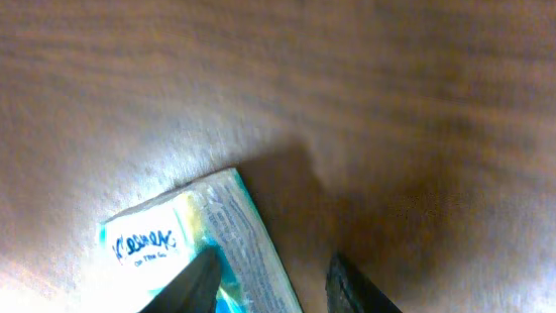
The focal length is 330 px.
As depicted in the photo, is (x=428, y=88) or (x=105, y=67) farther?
(x=105, y=67)

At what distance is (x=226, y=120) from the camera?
0.105 metres

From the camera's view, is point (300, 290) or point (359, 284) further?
point (300, 290)

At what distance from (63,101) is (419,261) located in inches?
6.16

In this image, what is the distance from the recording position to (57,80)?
14.4cm

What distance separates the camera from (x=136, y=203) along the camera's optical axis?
0.137m

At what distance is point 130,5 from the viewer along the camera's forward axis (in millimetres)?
112

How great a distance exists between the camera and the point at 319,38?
0.276 feet

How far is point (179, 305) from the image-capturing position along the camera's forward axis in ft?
0.207

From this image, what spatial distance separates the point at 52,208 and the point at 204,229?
13.0cm

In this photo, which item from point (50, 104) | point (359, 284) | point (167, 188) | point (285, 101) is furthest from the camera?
point (50, 104)

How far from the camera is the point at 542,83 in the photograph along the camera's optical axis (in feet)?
0.214

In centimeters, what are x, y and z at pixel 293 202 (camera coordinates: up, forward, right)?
(-1.4, 10.0, 0.5)

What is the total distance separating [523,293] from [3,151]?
0.247 metres

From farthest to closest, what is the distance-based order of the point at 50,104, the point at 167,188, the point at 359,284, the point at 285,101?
the point at 50,104, the point at 167,188, the point at 285,101, the point at 359,284

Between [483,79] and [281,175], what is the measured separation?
0.057m

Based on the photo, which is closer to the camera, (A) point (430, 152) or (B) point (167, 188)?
(A) point (430, 152)

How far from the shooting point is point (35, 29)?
0.143m

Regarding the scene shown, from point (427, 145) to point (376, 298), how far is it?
37mm

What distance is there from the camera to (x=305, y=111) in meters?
0.091

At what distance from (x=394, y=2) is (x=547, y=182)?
0.050m

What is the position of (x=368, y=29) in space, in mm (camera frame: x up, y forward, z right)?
(30, 78, 22)

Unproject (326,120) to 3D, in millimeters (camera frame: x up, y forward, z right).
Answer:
(10, 89, 13)
